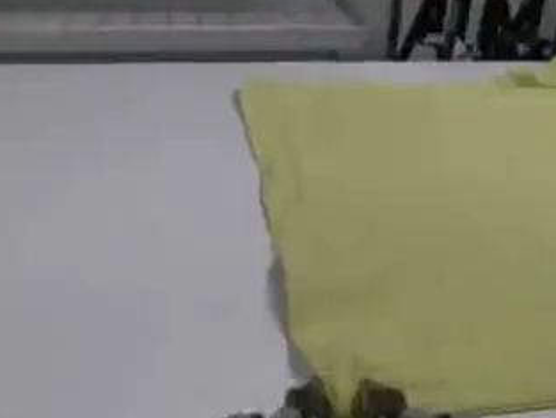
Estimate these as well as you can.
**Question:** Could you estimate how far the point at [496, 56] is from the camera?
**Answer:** Approximately 1.185 meters

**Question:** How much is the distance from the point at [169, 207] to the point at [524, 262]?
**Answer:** Approximately 0.212 meters

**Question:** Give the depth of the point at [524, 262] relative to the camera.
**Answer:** Approximately 0.316 meters

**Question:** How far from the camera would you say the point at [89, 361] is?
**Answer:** Approximately 0.249 meters

